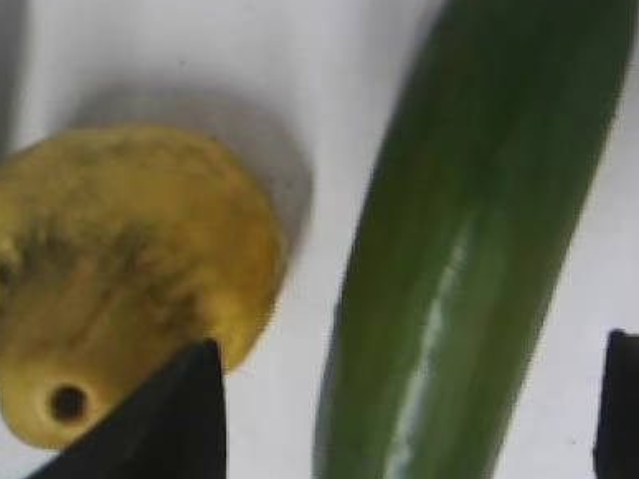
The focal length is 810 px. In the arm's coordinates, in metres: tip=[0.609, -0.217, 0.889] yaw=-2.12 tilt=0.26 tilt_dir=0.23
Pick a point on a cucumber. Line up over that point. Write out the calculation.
Cucumber: pixel (481, 230)
Going straight down, the gripper lands at: (453, 273)
Offset right in the image ~ 0.005 m
Offset up in the image ~ 0.009 m
Image right, in the arm's axes = (cos(yaw), sin(yaw)) = (cos(-2.12), sin(-2.12)) = (-0.522, -0.853)
Image up, in the arm's axes = (-sin(yaw), cos(yaw)) = (0.853, -0.522)
Move = offset right * image right + offset up * image up = 0.005 * (-0.522, -0.853) + 0.009 * (0.853, -0.522) = (0.005, -0.009) m
Target = tip + move = (0.609, -0.217) + (0.005, -0.009) = (0.614, -0.226) m
Distance to move = sqrt(0.005**2 + (-0.009)**2) = 0.010 m
Already lined up (within 0.02 m)? 0.010 < 0.02, so yes
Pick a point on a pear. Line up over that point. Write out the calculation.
Pear: pixel (119, 271)
Going straight down, the gripper lands at: (453, 273)
Offset right in the image ~ -0.065 m
Offset up in the image ~ 0.004 m
Image right, in the arm's axes = (cos(yaw), sin(yaw)) = (cos(-2.12), sin(-2.12)) = (-0.522, -0.853)
Image up, in the arm's axes = (-sin(yaw), cos(yaw)) = (0.853, -0.522)
Move = offset right * image right + offset up * image up = -0.065 * (-0.522, -0.853) + 0.004 * (0.853, -0.522) = (0.037, 0.053) m
Target = tip + move = (0.609, -0.217) + (0.037, 0.053) = (0.646, -0.164) m
Distance to move = sqrt(0.037**2 + 0.053**2) = 0.065 m
Already lined up (within 0.02 m)? 0.065 >= 0.02, so no
